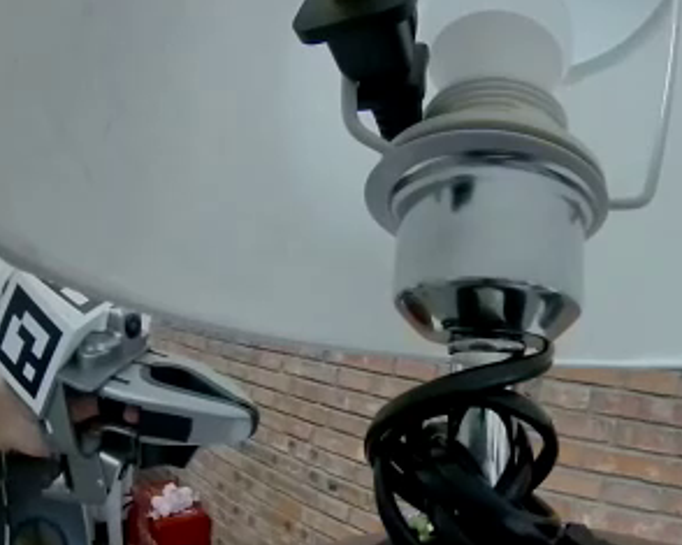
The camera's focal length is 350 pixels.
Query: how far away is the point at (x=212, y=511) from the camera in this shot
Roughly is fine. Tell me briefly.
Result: It's roughly 47 inches from the lens.
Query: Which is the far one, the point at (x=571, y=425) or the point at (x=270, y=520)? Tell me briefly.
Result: The point at (x=270, y=520) lies farther out.
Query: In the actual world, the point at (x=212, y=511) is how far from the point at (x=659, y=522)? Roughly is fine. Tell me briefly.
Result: Looks like 57 inches.
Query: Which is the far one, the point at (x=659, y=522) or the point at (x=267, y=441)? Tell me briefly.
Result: The farther one is the point at (x=267, y=441).
